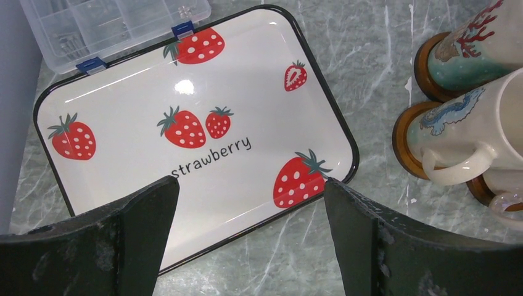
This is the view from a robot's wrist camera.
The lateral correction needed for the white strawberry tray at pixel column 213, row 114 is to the left.
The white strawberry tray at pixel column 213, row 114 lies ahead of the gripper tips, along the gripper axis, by 0.18 m.
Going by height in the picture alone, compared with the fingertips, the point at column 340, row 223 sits lower.
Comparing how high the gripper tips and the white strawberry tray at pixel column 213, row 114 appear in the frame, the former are lower.
